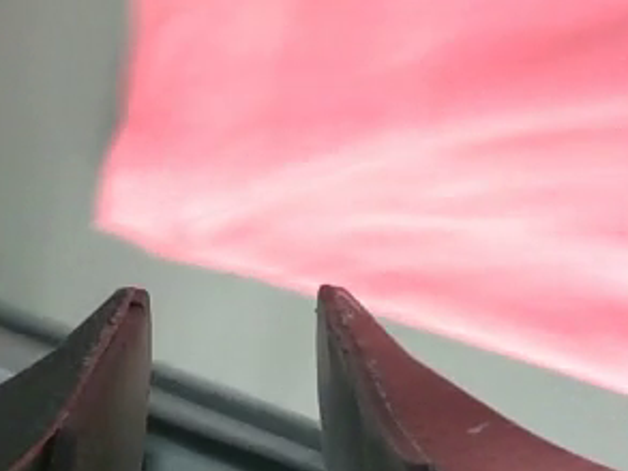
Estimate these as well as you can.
Operator: At what distance from the camera does the spot at column 290, row 242 appear? [cm] Tell me briefly.
Robot: Looks like 25.7 cm.
Operator: From the camera, how far is the salmon-pink t-shirt seen at column 558, row 48? [cm] Tell me briefly.
Robot: 20.3 cm or so.
Operator: What's the camera's distance to the spot at column 208, row 257? [cm] Tell me briefly.
Robot: Depth: 27.0 cm.
Operator: In this picture, how far from the camera is the spot at column 58, row 392? [cm] Answer in a sentence.
Robot: Its depth is about 9.4 cm.
Operator: For the spot at column 271, row 317 and the spot at column 404, row 422, how much farther from the camera is the first? [cm] Tell me briefly.
Robot: 18.8 cm, approximately.
Operator: distance the salmon-pink t-shirt seen at column 558, row 48 and the spot at column 208, row 257
[cm] Tell me briefly.
Robot: Roughly 12.5 cm in a straight line.
